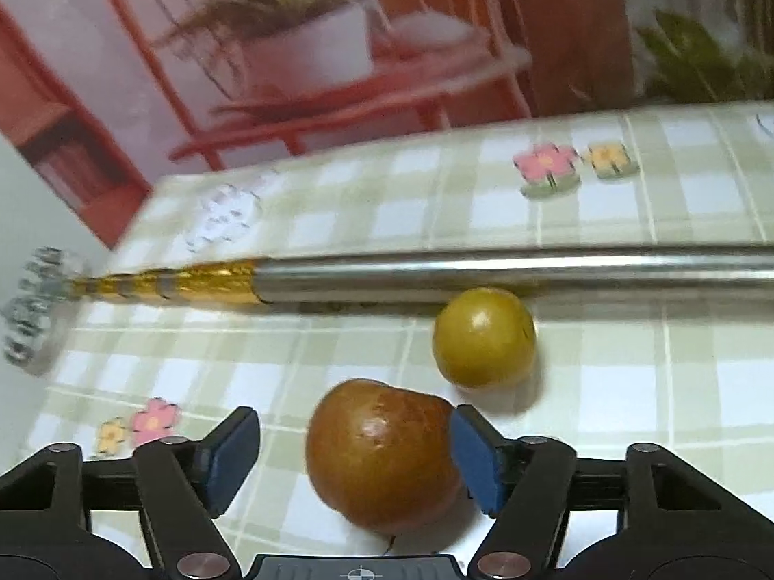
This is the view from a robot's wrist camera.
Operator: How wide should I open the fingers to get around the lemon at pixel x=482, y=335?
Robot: The lemon at pixel x=482, y=335 is approximately 1.7 inches in width.
